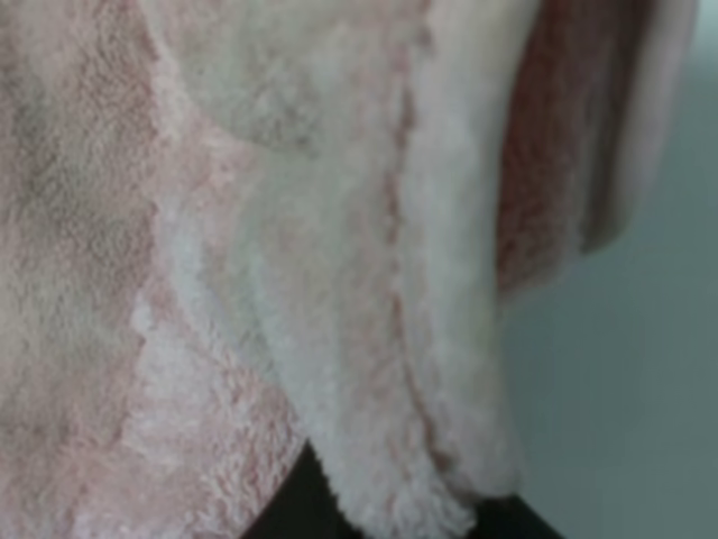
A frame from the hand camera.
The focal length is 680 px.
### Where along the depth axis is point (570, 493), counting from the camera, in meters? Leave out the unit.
0.178

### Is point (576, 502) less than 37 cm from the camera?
Yes.

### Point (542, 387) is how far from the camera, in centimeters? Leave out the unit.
17.4

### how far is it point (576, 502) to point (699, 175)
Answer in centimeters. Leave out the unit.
8.7

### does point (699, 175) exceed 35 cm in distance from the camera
No.

